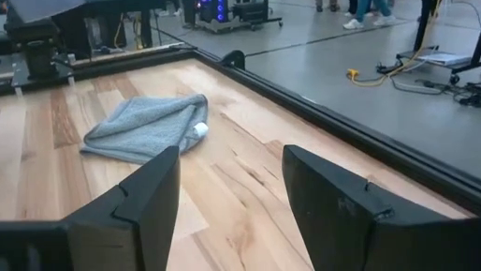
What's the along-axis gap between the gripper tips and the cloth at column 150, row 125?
~12.8 inches
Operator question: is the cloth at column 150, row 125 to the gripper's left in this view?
Yes
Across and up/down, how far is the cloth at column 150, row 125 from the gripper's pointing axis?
Left by 3.5 inches, then down by 5.4 inches
